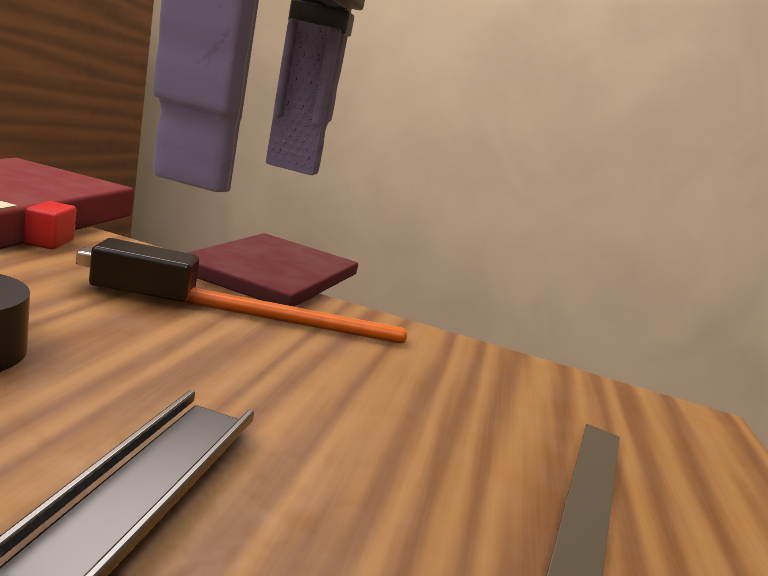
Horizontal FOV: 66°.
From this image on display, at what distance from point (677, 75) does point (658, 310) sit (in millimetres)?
730

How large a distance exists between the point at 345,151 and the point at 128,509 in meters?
1.779

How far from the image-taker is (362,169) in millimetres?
2027

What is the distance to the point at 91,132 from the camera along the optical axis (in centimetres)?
160.8

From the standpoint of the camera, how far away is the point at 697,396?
1.966m

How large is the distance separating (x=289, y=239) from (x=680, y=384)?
4.737 feet

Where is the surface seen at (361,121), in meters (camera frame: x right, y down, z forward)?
(-0.076, -0.564, 1.987)

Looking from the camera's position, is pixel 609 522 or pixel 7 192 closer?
pixel 609 522

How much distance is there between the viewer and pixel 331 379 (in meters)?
0.595

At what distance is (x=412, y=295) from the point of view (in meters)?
2.098

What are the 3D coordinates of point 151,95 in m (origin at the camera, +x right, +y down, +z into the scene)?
(-0.844, -0.699, 2.130)

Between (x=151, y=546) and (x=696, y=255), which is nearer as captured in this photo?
(x=151, y=546)

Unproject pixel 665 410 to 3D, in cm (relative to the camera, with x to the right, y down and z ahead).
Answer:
(34.3, 14.9, 71.4)

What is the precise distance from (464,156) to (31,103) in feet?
4.042

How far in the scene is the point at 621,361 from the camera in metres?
1.993

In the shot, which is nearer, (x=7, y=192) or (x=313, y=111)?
(x=313, y=111)

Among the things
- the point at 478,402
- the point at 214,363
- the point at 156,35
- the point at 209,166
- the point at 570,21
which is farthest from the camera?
the point at 156,35

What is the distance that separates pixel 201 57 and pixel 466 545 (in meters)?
0.349

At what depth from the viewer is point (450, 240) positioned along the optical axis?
2.020 metres

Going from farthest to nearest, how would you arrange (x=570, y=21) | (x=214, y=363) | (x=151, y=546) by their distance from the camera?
(x=570, y=21)
(x=214, y=363)
(x=151, y=546)

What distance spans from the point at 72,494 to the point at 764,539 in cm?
53.4

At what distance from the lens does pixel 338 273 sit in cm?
88.2

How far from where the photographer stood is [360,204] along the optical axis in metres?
2.059
